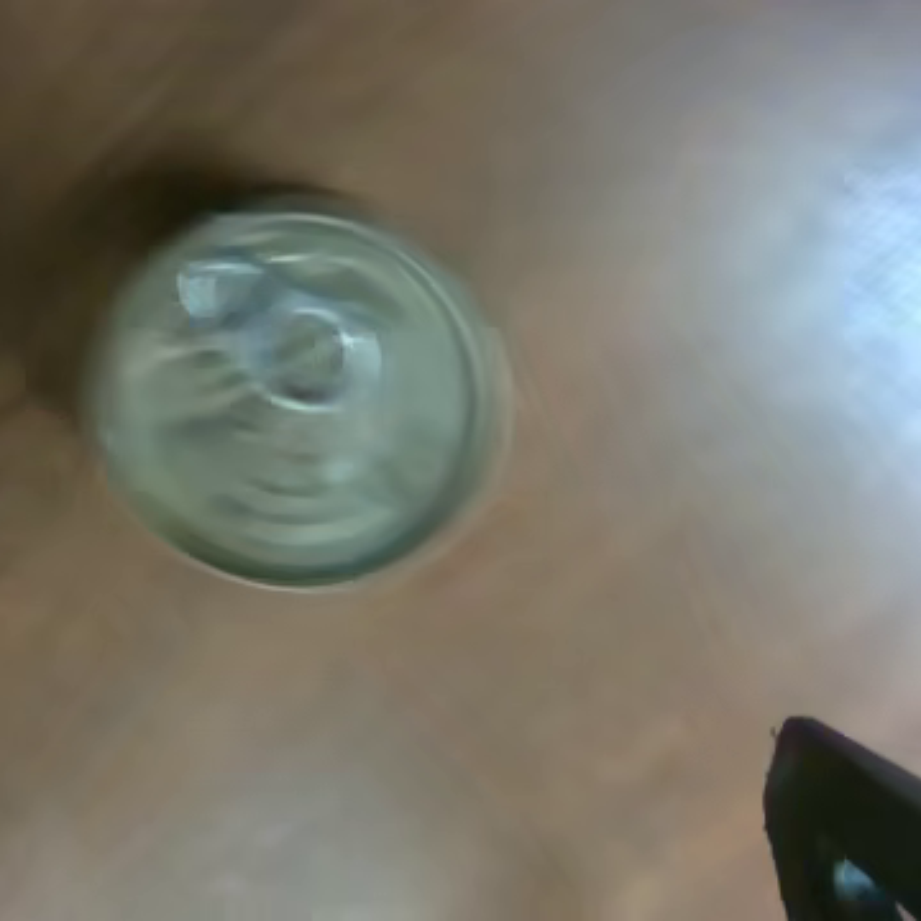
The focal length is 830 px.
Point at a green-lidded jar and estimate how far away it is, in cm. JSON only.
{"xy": [298, 395], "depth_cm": 15.7}
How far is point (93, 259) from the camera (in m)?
0.178
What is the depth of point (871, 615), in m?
0.211
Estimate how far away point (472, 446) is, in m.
0.159
